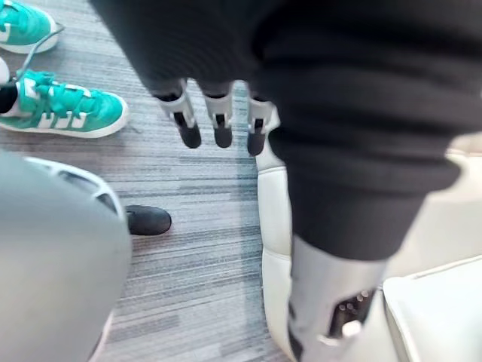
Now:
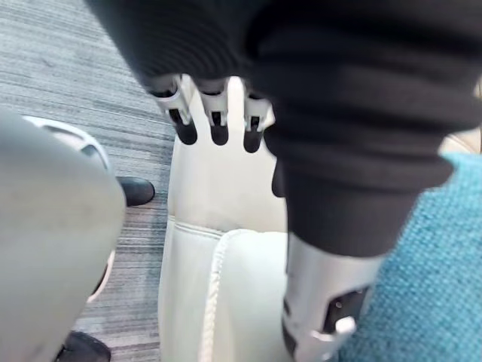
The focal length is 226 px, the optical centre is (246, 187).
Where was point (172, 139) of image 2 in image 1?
[246, 178]
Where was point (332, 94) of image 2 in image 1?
on the gripper
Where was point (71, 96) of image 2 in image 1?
[162, 157]
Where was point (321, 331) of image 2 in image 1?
on the gripper
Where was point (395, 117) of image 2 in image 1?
on the gripper
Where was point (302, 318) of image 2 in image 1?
on the gripper
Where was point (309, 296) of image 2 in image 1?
on the gripper
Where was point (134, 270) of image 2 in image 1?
[235, 298]
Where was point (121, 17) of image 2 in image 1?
on the gripper
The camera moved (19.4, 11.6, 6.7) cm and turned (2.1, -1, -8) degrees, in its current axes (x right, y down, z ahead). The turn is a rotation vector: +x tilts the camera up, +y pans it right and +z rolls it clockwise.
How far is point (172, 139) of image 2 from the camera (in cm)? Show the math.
Match in image 1: (246, 178)
Lens distortion: small
With the camera's turn undone = (246, 178) rotated by (-2.1, 1, 8) degrees = (251, 187)
Disparity in x = 251 − 172 = 79 px
Pixels from centre = 251 − 246 = 5 px
Depth = (focal length × move right − pixels from centre × move ahead) / disparity = (226 × 19.4 − 5 × 6.7) / 79 = (4384.4 − 33.5) / 79 = 4350.9 / 79 = 55.1 cm
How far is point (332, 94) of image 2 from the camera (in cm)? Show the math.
Match in image 1: it moves with the camera, so can't triangulate
Depth by eye ≈ 4.7 cm
